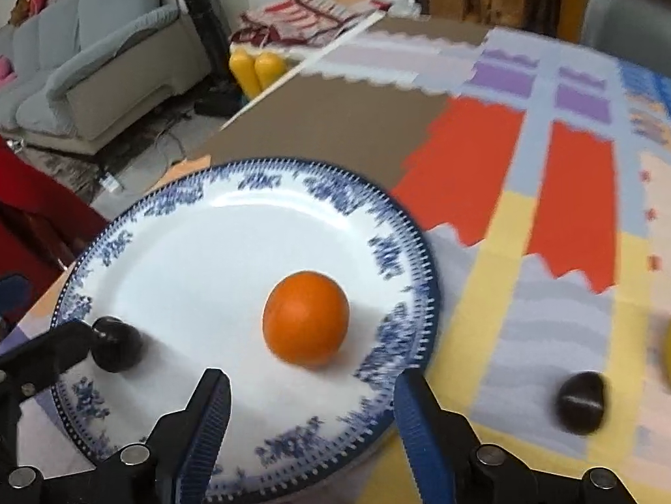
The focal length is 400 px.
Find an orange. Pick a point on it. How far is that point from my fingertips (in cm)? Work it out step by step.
Where the fingertips would meet: pixel (315, 381), depth ≈ 12.9 cm
Orange: pixel (306, 319), depth ≈ 15.6 cm
Ahead = object depth − fingertip depth = 15.6 − 12.9 = 2.7 cm
Right of the fingertips ≈ -0.3 cm
Down from the fingertips ≈ -1.8 cm
Total distance = √(ahead² + right² + down²) = √(2.7² + (-0.3)² + (-1.8)²) = 3.3 cm
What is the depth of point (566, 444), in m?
0.14
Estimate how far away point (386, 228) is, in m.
0.22
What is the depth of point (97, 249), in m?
0.24
